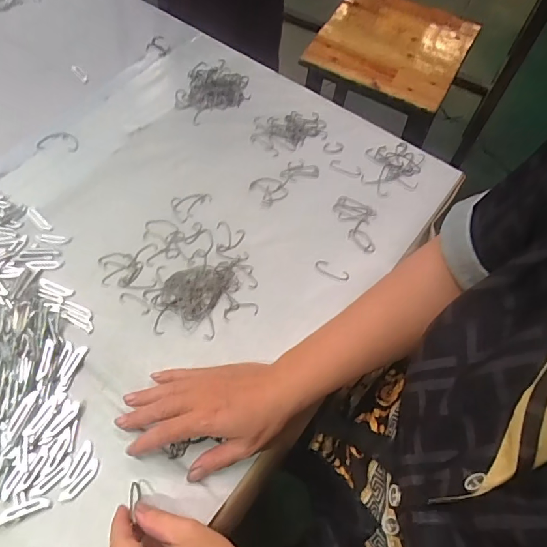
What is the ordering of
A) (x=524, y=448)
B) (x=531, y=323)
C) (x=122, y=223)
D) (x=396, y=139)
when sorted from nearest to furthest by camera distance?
(x=524, y=448) < (x=531, y=323) < (x=122, y=223) < (x=396, y=139)

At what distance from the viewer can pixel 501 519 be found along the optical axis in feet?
0.694

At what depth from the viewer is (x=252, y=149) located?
581 millimetres

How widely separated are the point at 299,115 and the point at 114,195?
0.265 m

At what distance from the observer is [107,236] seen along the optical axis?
1.645ft

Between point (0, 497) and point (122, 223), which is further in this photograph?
point (122, 223)

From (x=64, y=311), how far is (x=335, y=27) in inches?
31.68

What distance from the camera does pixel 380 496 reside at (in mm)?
361

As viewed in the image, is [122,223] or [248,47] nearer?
[122,223]

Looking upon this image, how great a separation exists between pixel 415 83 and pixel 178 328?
2.250 feet

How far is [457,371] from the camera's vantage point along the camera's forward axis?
10.61 inches

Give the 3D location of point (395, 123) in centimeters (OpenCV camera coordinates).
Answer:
(25.2, -30.9, 90.8)

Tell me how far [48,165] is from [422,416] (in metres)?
0.521

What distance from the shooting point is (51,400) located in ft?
1.345

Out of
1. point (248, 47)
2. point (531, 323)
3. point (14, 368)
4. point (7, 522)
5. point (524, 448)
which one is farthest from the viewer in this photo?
point (248, 47)

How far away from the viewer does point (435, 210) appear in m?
0.525

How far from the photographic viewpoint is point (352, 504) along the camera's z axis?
1.276 ft

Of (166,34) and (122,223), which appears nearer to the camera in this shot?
(122,223)

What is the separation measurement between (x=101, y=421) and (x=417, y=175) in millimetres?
456

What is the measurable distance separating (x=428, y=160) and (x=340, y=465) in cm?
38.0

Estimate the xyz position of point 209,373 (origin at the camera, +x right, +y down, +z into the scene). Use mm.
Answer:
(-61, 95, 413)

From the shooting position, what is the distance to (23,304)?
0.448m

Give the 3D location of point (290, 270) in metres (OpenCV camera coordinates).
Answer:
(0.019, -0.003, 0.490)
